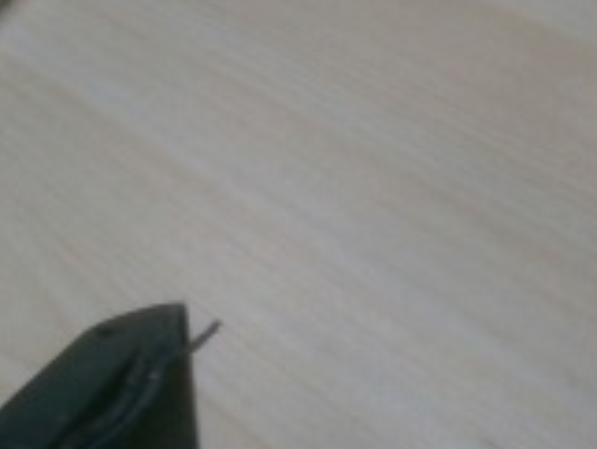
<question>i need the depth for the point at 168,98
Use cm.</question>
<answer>19.6 centimetres</answer>
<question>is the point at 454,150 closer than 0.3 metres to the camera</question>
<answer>yes</answer>
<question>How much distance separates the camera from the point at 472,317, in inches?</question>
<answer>5.8 inches</answer>
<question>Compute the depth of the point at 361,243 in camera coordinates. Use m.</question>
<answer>0.162 metres</answer>
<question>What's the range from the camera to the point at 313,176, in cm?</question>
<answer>17.5 centimetres</answer>
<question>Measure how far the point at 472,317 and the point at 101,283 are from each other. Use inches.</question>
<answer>2.9 inches</answer>
